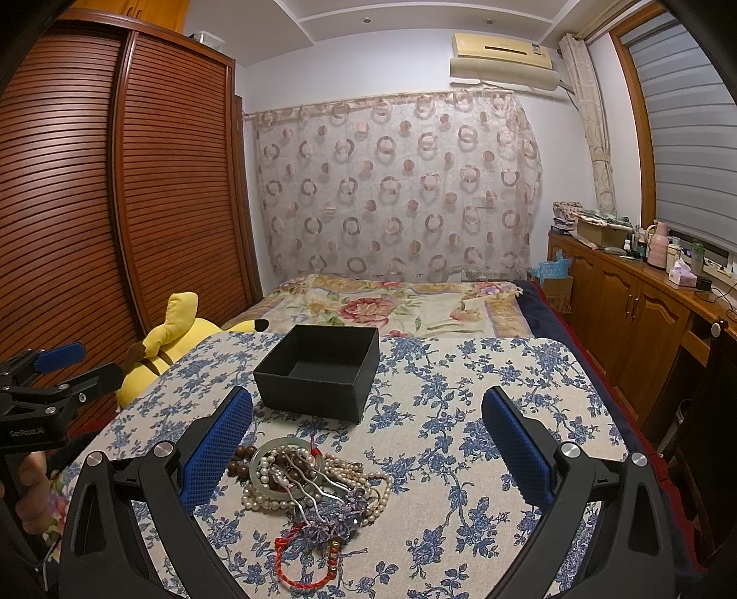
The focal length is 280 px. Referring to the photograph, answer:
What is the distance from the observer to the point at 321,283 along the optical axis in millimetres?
1584

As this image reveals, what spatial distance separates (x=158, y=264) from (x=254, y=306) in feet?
1.961

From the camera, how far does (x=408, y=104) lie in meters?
1.736

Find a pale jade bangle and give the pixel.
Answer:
(286, 442)

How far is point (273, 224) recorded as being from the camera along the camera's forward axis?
2283 mm

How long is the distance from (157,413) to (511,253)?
90.71 inches

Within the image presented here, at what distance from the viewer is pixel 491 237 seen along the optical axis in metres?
2.006

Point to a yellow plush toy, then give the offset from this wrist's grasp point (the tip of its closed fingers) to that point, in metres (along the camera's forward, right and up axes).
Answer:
[171,341], offset (0.522, -0.546, -0.049)

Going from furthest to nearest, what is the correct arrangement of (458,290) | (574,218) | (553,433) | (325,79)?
(325,79), (574,218), (458,290), (553,433)

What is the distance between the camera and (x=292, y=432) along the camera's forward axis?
0.298m

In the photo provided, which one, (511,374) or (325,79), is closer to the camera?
(511,374)

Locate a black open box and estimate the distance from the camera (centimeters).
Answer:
(309, 396), 30.6 centimeters

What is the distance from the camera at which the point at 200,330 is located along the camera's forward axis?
0.737m

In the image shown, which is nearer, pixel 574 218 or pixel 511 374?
pixel 511 374

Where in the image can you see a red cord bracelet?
(295, 567)

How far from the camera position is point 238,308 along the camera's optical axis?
54.78 inches

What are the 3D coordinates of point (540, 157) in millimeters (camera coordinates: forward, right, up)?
(1683, 1360, 1200)

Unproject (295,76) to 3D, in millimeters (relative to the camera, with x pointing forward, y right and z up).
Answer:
(1753, -615, 2005)

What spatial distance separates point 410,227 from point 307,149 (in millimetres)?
1055

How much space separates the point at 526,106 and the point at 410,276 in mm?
1769

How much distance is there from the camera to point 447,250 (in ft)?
7.012
